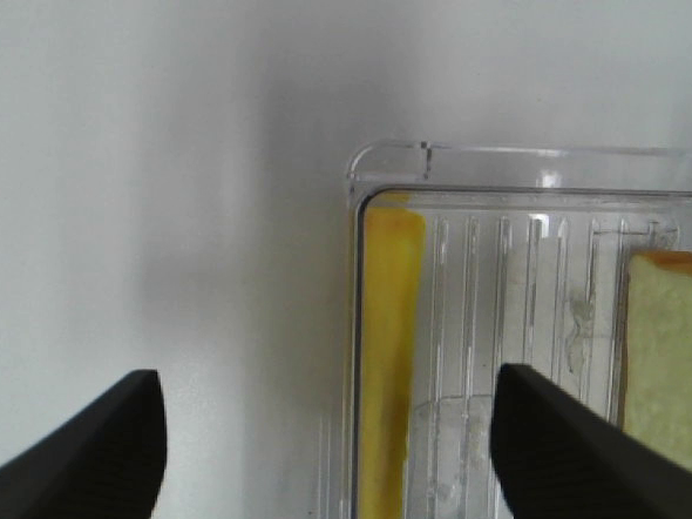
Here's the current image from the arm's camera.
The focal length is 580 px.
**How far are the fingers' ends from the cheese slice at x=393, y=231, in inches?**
I estimate 1.7 inches.

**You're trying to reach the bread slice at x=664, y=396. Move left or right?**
Confirmed: right.

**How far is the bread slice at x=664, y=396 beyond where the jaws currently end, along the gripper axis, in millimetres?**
57 millimetres or so.

